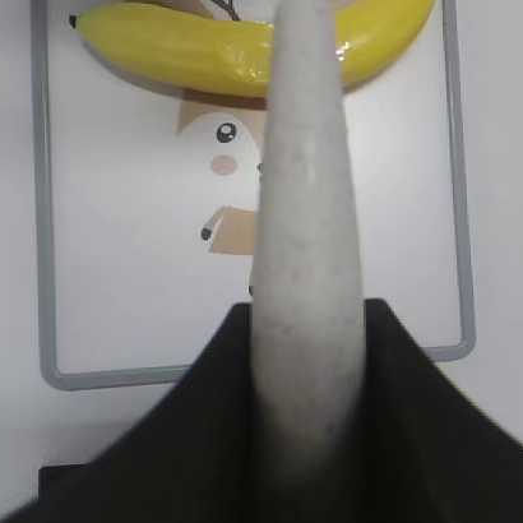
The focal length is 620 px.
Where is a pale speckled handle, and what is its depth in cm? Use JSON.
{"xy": [305, 194], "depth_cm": 10.1}
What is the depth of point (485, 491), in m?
0.064
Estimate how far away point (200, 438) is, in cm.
7.6
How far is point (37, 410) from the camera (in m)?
0.315
